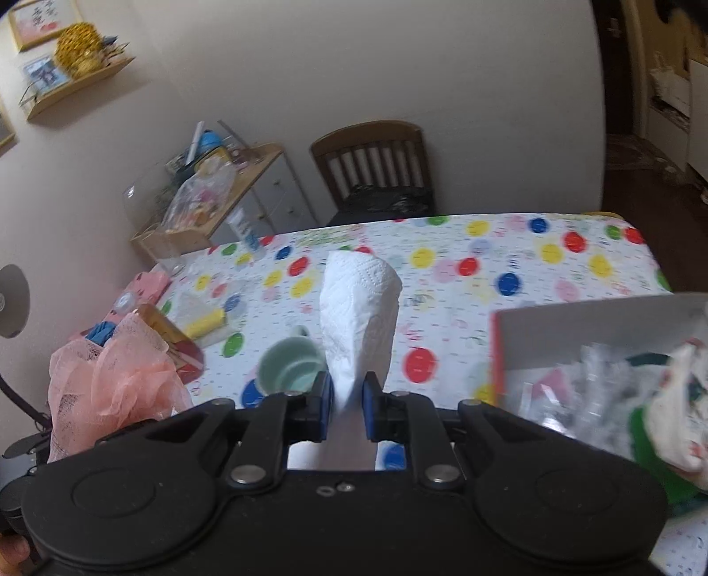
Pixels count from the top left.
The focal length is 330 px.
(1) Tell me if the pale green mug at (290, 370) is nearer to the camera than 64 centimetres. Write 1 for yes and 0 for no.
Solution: 1
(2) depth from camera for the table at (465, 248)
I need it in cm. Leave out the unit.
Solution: 50.8
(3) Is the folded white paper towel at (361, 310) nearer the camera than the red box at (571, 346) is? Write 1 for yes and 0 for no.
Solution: 1
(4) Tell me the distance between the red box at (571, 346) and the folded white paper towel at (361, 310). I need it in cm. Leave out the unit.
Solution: 28.0
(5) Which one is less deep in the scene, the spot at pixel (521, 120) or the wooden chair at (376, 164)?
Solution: spot at pixel (521, 120)
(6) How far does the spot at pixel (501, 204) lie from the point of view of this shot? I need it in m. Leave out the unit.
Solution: 1.195
